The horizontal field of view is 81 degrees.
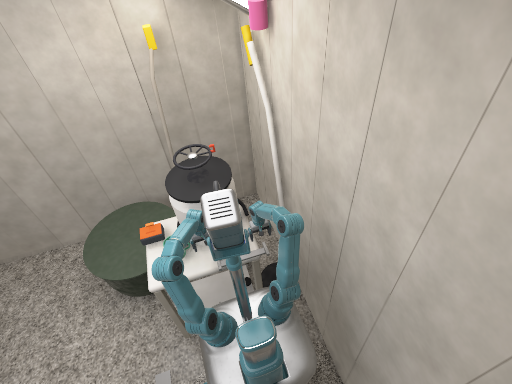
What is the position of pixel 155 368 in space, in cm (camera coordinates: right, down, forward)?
(-69.4, 121.8, 207.0)

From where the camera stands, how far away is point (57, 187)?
8.027 feet

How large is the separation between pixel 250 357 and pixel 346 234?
601 mm

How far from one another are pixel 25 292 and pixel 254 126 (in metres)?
2.408

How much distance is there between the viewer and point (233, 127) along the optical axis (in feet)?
8.429

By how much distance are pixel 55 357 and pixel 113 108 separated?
1851mm

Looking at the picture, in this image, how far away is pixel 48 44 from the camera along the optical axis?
1797mm

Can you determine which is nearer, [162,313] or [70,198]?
[162,313]

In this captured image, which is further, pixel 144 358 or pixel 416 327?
pixel 144 358

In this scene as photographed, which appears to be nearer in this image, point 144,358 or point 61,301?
point 144,358

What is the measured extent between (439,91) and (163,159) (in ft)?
7.482

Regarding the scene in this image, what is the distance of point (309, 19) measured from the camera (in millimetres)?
1064

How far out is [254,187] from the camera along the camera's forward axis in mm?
3131

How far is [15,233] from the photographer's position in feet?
8.599

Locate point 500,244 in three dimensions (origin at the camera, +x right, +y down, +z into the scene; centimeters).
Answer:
(46.9, 10.1, 57.6)

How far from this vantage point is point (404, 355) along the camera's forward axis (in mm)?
1055

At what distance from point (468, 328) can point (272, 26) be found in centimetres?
139.6

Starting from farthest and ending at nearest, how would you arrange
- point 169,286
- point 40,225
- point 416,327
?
point 40,225 → point 169,286 → point 416,327

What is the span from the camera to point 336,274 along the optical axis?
1.503m

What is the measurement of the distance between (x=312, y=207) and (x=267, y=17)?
0.958 metres

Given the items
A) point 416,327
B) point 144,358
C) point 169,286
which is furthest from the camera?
point 144,358

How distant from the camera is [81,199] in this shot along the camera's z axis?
259.2 cm

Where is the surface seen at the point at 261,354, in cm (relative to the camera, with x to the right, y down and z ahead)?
(1.9, 56.6, 104.5)
